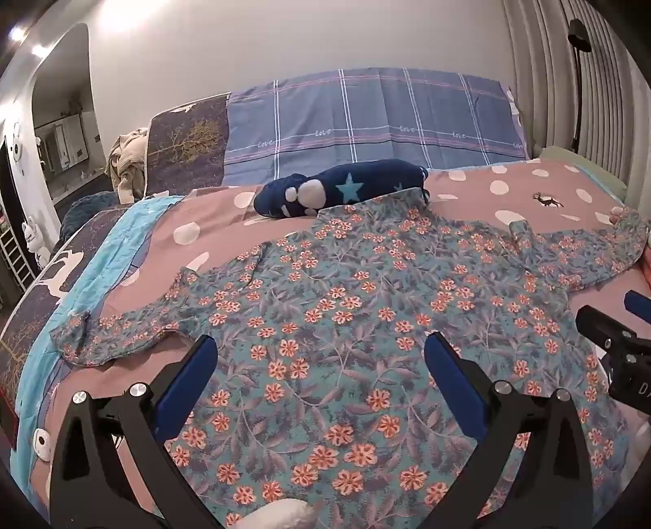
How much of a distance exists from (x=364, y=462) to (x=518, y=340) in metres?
0.18

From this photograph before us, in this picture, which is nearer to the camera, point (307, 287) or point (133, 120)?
point (307, 287)

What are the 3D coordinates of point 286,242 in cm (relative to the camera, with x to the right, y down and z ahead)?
(-5.8, -3.5, 39.2)

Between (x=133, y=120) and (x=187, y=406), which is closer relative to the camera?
(x=187, y=406)

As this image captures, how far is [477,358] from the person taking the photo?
18.2cm

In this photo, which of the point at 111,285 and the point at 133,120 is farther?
the point at 133,120

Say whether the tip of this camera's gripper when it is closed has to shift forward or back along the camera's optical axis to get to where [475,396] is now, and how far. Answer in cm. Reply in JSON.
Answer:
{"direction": "back", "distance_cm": 6.9}

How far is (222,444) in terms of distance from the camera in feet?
0.50

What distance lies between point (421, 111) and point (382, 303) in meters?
1.02

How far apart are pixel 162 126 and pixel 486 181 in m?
1.46

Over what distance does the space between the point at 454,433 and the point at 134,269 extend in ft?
2.05

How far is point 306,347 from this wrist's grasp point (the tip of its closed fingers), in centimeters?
10.2

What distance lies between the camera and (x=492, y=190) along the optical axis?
0.64 metres

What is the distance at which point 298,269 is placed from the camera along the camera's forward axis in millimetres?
334

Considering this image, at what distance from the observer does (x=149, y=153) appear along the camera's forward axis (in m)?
0.94

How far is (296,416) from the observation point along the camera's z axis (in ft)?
0.57

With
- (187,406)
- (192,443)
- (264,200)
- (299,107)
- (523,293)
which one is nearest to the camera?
(187,406)

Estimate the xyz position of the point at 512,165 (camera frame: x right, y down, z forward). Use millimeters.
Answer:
(738, -389, 711)

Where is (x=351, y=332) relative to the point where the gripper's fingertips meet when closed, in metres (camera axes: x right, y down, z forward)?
(0.027, 0.030, 0.101)

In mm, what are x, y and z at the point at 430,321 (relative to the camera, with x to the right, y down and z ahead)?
(109, 57, 233)

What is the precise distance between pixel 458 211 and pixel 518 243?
154mm

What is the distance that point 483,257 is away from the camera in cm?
30.3

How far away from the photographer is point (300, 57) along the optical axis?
2.999 feet

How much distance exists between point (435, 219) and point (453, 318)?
0.679ft

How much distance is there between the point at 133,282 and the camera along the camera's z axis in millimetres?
417

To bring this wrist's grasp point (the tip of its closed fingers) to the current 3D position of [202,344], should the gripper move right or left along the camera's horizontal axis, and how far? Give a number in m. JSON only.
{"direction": "left", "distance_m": 0.052}

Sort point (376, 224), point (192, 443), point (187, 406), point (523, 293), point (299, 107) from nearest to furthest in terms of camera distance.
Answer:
point (187, 406) < point (192, 443) < point (523, 293) < point (376, 224) < point (299, 107)
